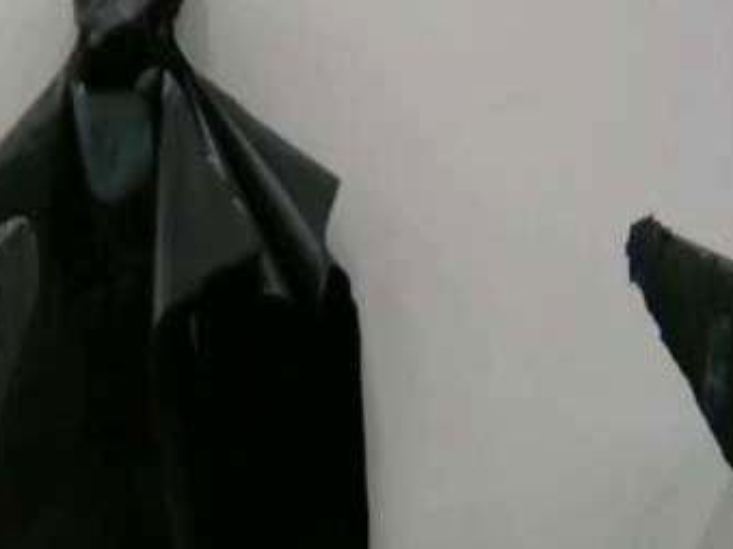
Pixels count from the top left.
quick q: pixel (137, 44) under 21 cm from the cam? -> no
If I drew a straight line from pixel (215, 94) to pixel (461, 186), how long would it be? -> 15.9 cm
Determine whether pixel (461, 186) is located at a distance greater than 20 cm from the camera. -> yes
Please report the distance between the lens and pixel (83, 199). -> 41.1 cm
